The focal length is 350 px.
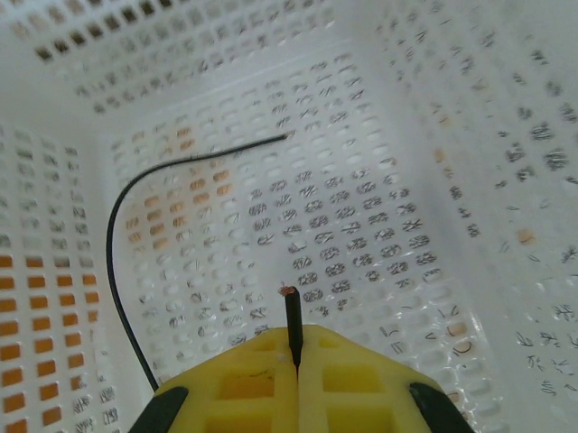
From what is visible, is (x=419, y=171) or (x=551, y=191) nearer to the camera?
(x=551, y=191)

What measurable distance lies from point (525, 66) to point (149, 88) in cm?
20.3

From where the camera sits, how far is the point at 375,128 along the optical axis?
0.669 ft

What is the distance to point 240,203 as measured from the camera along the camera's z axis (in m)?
0.209

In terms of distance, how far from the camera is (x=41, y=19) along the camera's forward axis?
0.573 feet

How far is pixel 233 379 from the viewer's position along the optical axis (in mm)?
72

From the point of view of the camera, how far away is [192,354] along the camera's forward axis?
19.5 cm

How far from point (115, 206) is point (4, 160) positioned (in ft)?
0.197

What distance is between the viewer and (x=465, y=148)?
0.158m

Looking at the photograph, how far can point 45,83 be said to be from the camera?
199 millimetres

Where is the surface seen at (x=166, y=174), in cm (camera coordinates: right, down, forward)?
(-7.9, -2.7, 22.2)

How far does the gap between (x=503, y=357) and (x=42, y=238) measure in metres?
0.238

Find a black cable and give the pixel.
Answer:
(110, 245)

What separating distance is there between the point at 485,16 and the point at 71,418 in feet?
0.805

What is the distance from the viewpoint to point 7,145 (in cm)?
18.2

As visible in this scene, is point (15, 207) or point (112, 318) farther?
point (112, 318)

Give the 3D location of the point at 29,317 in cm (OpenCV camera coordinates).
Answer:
(-12.4, 4.8, 16.4)

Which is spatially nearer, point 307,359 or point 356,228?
point 307,359
